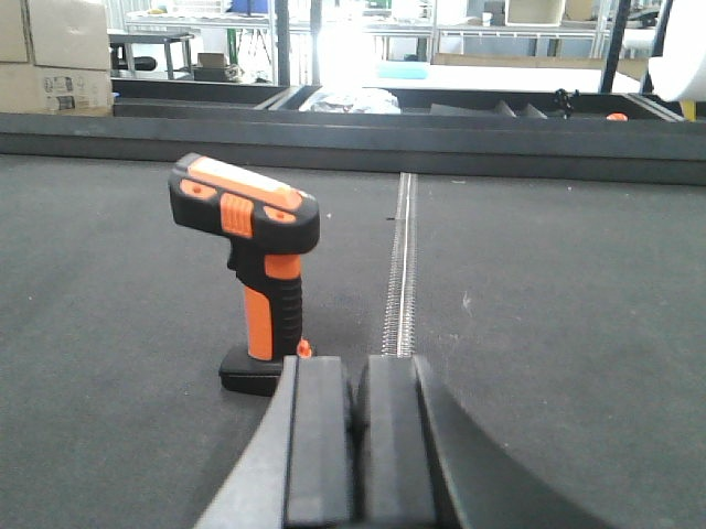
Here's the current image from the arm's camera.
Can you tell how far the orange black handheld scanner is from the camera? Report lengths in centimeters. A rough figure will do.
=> Roughly 37 cm.
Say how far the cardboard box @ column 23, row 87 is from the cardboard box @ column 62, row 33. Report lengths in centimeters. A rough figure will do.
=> Roughly 14 cm.
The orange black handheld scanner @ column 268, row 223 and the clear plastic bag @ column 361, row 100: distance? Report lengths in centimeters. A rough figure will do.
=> Roughly 136 cm.
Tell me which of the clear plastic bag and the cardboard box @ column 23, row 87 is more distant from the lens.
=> The clear plastic bag.
